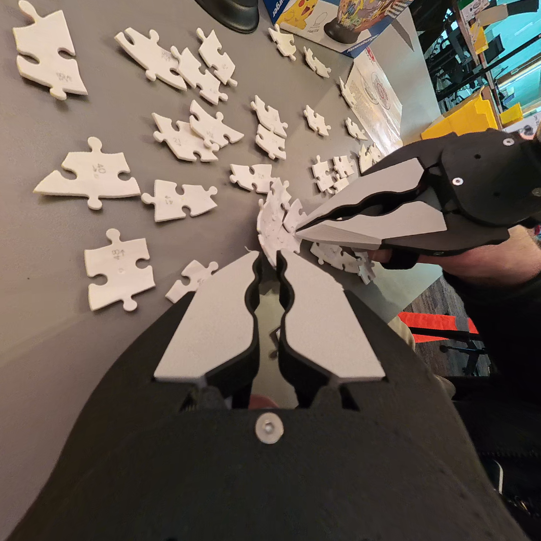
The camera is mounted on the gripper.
Camera distance of the black stand seen at (234,14)? Give it in centimetres. Reply in plain English.
Answer: The distance between the lens and the black stand seen at (234,14) is 19.0 cm.
What's the depth of the leaflet seen at (377,96) in this frame? Give it in centimetres. Reply in plain English.
Answer: Relative to the camera, the leaflet seen at (377,96) sits at a depth of 37.9 cm.
is the puzzle box seen at (336,23) nearer to camera compared to the grey table seen at (44,336)
(Y/N)
Answer: N
What depth does the camera see the spot at pixel (112,303) at? Give it in centimetres. Reply in plain English.
Answer: The z-distance from the camera to the spot at pixel (112,303) is 10.6 cm.
How far does the spot at pixel (195,214) lie from the point of view of this shot? Give it in centimetres. Reply in plain English.
Answer: Along the camera's viewing axis, the spot at pixel (195,214) is 14.1 cm out.
